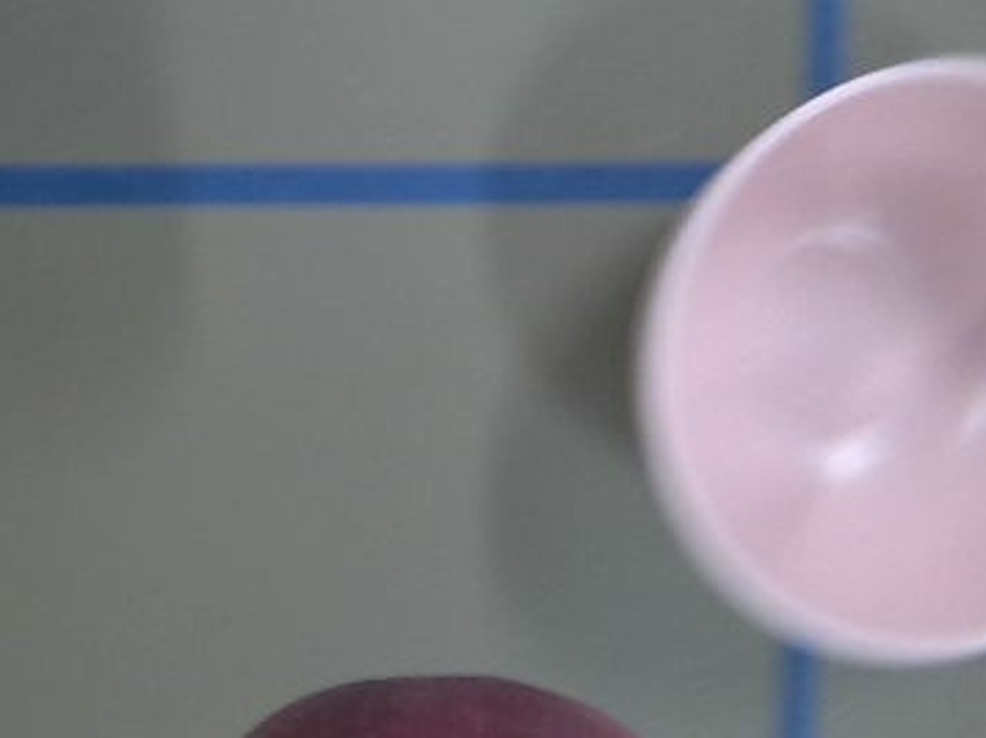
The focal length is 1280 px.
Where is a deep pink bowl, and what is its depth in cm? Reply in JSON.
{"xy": [929, 341], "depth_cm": 31.5}
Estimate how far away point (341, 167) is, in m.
0.31
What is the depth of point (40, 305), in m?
0.31
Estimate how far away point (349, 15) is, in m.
0.31
